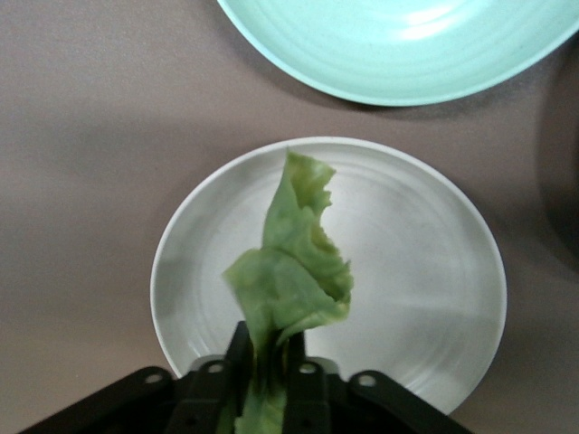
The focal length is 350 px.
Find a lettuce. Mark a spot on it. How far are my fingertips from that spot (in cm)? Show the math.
Where the fingertips would meet: at (270, 353), depth ≈ 16.4 cm
Lettuce: at (292, 284), depth ≈ 13.1 cm
Ahead = object depth − fingertip depth = 13.1 − 16.4 = -3.3 cm
Right of the fingertips ≈ 1.0 cm
Down from the fingertips ≈ -3.9 cm
Straight-line distance = √(ahead² + right² + down²) = √((-3.3)² + 1.0² + (-3.9)²) = 5.2 cm
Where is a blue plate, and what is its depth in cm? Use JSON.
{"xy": [371, 51], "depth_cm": 16.9}
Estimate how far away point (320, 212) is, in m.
0.13
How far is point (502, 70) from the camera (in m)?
0.15
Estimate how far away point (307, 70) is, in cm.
16.4
